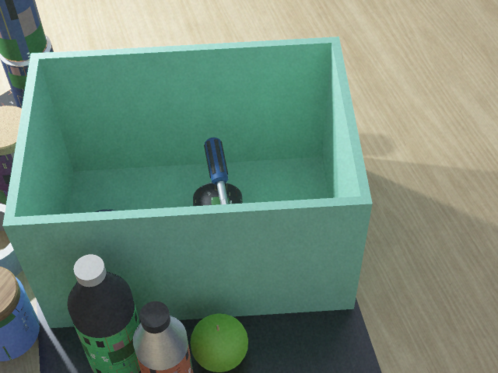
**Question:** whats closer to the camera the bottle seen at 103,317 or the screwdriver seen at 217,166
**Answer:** bottle

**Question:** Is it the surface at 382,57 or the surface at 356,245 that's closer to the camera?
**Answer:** surface at 356,245

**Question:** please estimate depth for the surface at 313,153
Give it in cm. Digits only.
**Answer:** 112.7

